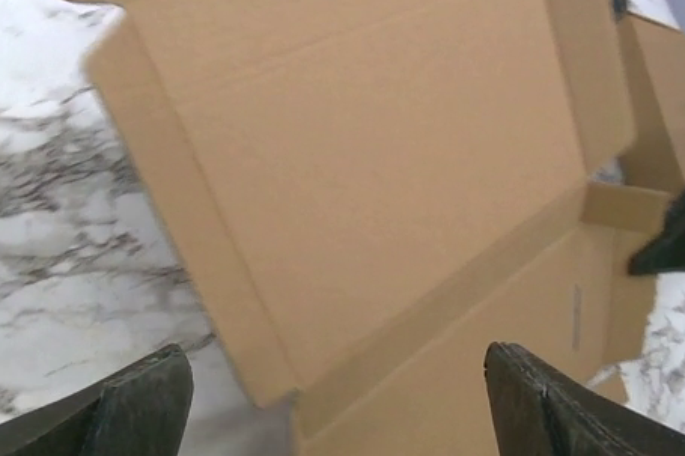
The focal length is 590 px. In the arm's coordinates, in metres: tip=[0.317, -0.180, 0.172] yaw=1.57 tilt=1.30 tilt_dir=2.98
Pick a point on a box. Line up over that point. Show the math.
Box: at (369, 110)
Where the gripper would land: (254, 398)
Gap right in the image ≈ 0.026 m
Gap up in the image ≈ 0.105 m
Image right, in the arm's axes = (cos(yaw), sin(yaw)) = (cos(1.57), sin(1.57)) = (0.001, 1.000)
Image up, in the arm's axes = (-sin(yaw), cos(yaw)) = (-1.000, 0.001)
Move = gap right × image right + gap up × image up = 0.026 × (0.001, 1.000) + 0.105 × (-1.000, 0.001) = (-0.105, 0.026) m
New position = tip + move = (0.317, -0.180) + (-0.105, 0.026) = (0.212, -0.154) m
Length of the move = √((-0.105)² + 0.026²) = 0.108 m
Lined up before the move (within 0.02 m)? 0.108 ≥ 0.02, so no
